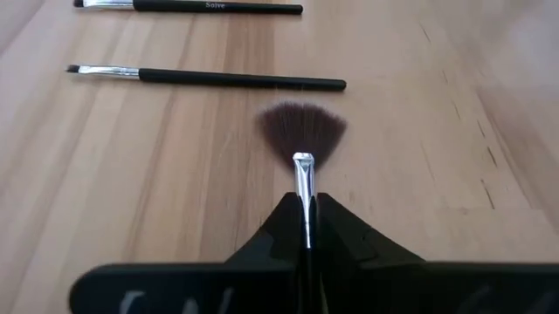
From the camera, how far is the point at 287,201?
9.7cm

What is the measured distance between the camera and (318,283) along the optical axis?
0.088 metres

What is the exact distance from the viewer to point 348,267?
6.4 centimetres

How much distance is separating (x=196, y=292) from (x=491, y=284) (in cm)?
3.7

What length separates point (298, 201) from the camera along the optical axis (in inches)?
3.90

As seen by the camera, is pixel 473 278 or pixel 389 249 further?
pixel 389 249

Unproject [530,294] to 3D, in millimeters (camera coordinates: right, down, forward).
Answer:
(32, 17, 36)

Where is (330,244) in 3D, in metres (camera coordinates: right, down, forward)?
(0.013, 0.023, 0.076)

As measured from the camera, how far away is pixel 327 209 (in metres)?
0.088

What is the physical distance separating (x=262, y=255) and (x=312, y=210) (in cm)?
3.9

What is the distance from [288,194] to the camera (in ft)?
0.343

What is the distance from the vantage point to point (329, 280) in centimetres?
7.9

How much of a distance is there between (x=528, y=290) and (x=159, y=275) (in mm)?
47

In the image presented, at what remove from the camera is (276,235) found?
0.072m
